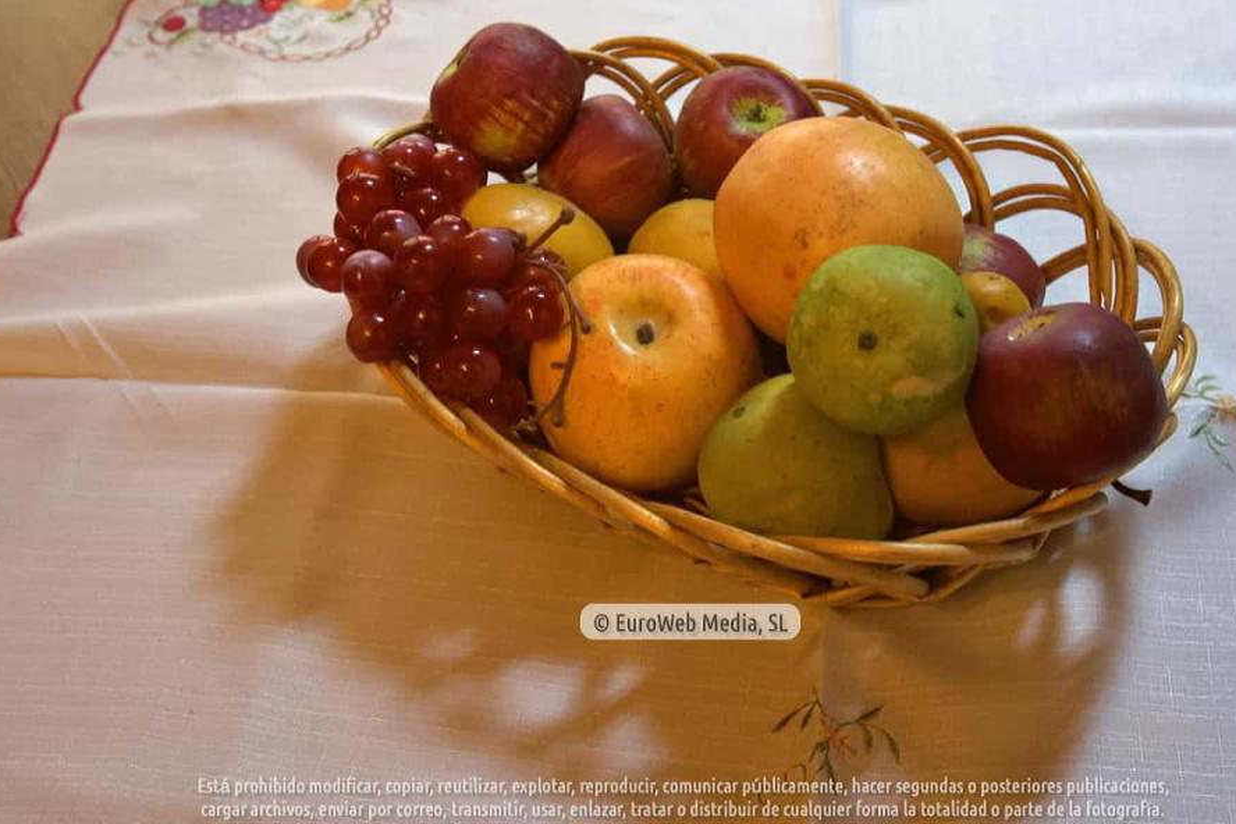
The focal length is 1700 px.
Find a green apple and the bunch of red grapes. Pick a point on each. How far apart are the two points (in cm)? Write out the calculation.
Green apple: at (883, 338), depth ~ 59.5 cm
Bunch of red grapes: at (436, 277), depth ~ 66.5 cm
Difference in the image plane ~ 16.8 cm
Depth difference = 66.5 - 59.5 = 7.0 cm
Straight-line distance = sqrt(difference in the image plane**2 + depth difference**2) = sqrt(16.8**2 + 7.0**2) = 18.2 cm
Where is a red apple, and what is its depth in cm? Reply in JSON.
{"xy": [1065, 397], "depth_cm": 58.8}
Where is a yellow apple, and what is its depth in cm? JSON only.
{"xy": [643, 370], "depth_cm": 64.7}
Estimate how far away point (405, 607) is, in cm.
68.1
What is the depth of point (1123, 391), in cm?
59.3
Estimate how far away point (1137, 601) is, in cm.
66.7
